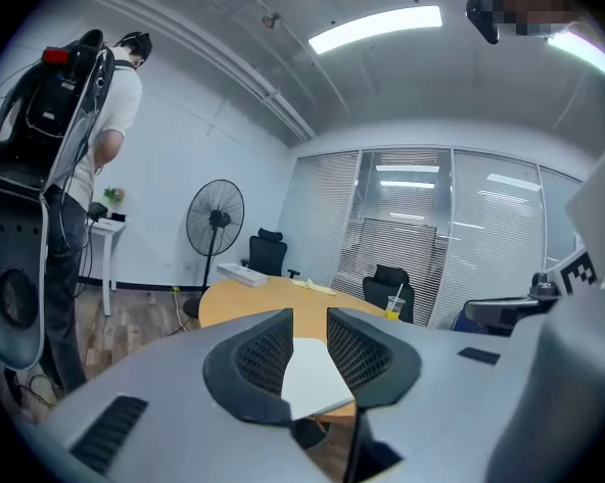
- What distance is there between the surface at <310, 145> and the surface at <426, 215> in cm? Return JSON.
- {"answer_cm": 202}
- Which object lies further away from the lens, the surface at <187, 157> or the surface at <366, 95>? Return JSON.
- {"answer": "surface at <366, 95>"}
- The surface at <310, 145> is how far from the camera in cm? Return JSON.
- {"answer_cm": 227}
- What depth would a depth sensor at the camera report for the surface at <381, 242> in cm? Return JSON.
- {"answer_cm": 149}
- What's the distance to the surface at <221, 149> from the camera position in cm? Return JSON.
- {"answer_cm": 169}
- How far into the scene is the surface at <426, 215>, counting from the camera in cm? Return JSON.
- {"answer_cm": 125}
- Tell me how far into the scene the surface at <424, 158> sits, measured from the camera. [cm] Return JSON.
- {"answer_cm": 128}
